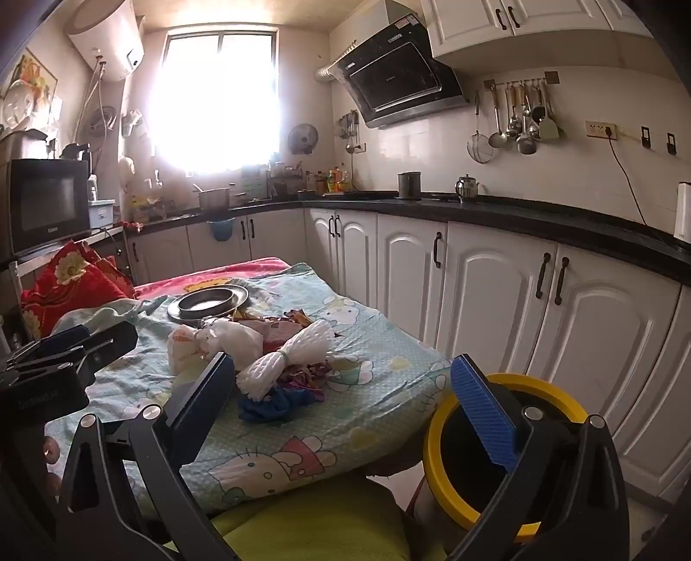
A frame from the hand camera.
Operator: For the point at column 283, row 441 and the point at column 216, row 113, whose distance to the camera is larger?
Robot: point at column 216, row 113
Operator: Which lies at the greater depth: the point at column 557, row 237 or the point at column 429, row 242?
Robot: point at column 429, row 242
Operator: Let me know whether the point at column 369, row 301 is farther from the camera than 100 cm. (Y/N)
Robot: Y
